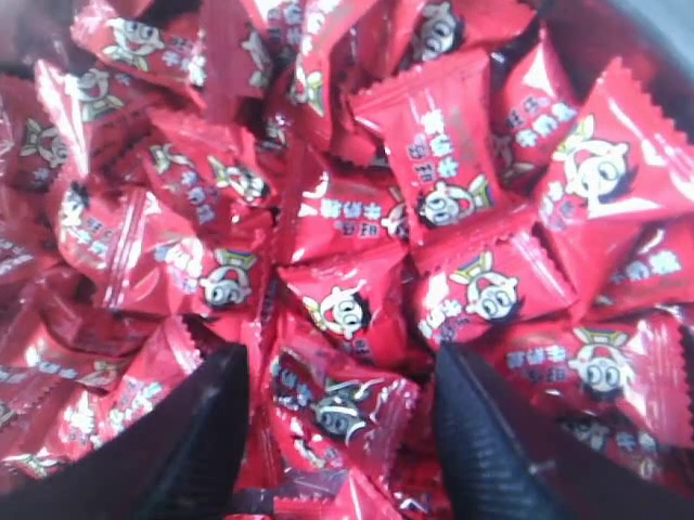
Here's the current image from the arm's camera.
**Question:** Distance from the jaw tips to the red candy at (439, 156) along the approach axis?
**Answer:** 0.9 centimeters

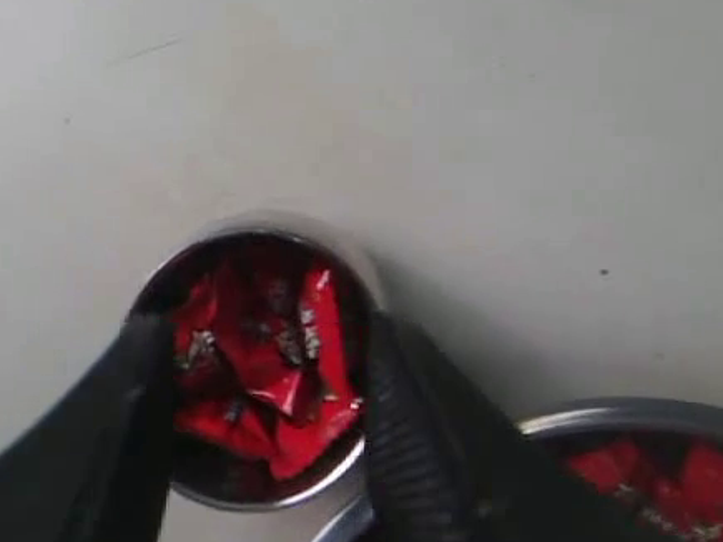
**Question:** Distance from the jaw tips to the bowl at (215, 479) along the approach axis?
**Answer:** 5.5 centimeters

